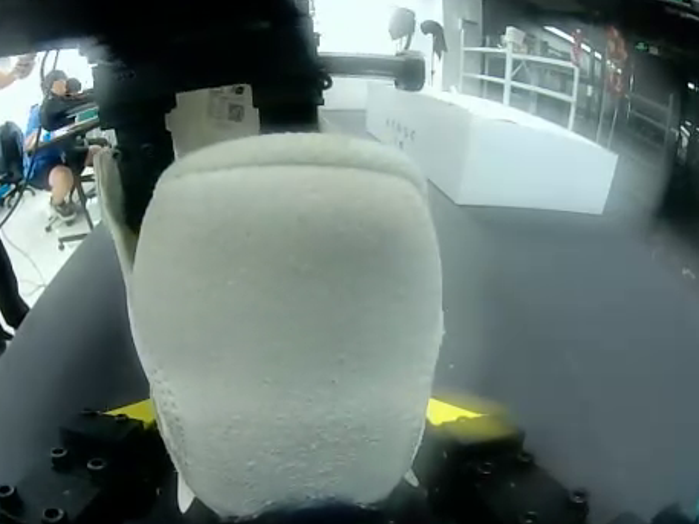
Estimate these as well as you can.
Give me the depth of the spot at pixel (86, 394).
~11.4 cm

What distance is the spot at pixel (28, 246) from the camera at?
~153.5 cm

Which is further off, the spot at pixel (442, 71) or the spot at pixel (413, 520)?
The spot at pixel (442, 71)

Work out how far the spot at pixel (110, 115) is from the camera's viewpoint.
~8.1 cm

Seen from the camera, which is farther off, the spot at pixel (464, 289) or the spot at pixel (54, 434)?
The spot at pixel (464, 289)

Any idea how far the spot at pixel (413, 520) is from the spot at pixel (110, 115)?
~18.8 cm

